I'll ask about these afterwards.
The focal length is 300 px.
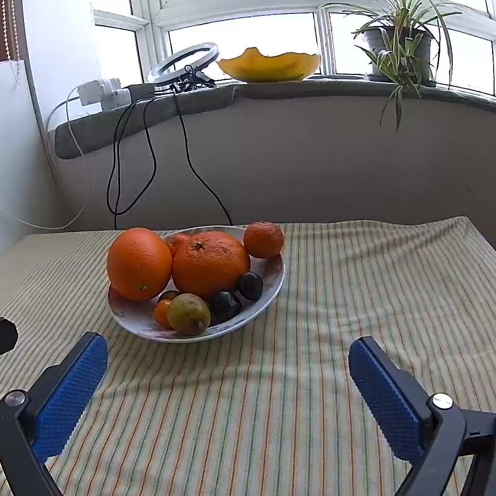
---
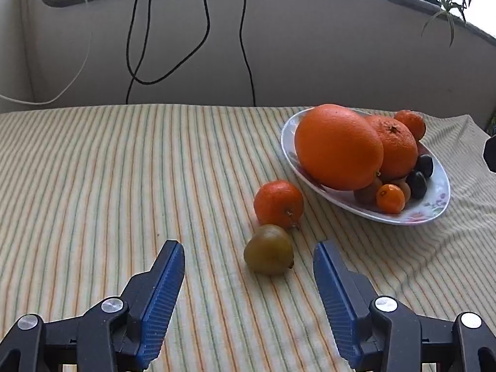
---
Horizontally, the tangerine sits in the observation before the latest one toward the left.
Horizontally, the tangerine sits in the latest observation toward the right.
